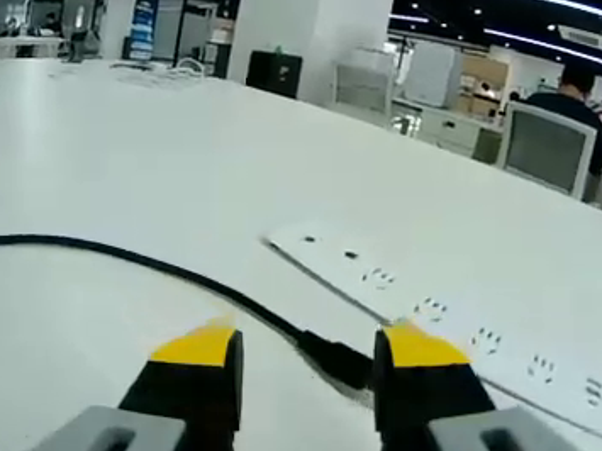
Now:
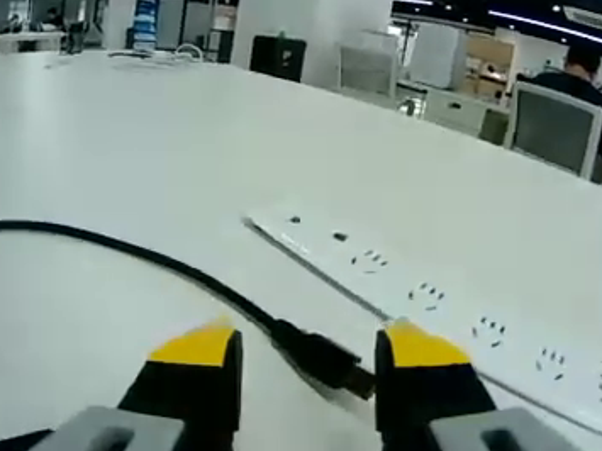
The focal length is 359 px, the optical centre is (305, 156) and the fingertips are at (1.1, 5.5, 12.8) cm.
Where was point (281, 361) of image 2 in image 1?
[304, 366]
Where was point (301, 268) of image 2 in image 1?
[316, 284]
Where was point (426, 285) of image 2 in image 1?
[430, 300]
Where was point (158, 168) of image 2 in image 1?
[170, 184]
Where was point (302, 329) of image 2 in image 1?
[326, 338]
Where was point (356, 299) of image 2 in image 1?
[369, 312]
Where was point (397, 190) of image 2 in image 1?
[399, 209]
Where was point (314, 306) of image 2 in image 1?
[331, 318]
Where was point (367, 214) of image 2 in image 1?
[373, 232]
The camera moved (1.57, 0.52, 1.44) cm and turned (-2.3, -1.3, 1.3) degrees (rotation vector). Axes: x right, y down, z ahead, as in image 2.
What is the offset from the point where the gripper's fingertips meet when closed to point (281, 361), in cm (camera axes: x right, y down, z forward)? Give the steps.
Same point in image 1: (304, 366)
Lens distortion: too large to triangulate
Estimated depth ≈ 13.5 cm
Right of the camera ≈ -1.0 cm
Down from the camera ≈ 8.7 cm
Offset = (right, down, depth) - fingertips = (-1.0, 8.7, 13.5) - (1.1, 5.5, 12.8) = (-2.1, 3.2, 0.7) cm
Between the fingers? no
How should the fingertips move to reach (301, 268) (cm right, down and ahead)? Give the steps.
Same point in image 1: (316, 284)
Lens distortion: small
With the camera's turn undone = (316, 284) rotated by (2.3, 1.3, -1.3) degrees = (327, 268)
Disparity in x = 327 - 301 = 26 px
Pixels from centre = 327 - 305 = 22 px
Depth = (focal length · move right - pixels from centre · move ahead) / disparity = (359 · 1.57 - 22 · 1.44) / 26 = (563.63 - 31.68) / 26 = 531.95 / 26 = 20.5 cm
Right of the camera ≈ -0.3 cm
Down from the camera ≈ 6.7 cm
Offset = (right, down, depth) - fingertips = (-0.3, 6.7, 20.5) - (1.1, 5.5, 12.8) = (-1.4, 1.2, 7.7) cm
Between the fingers? no
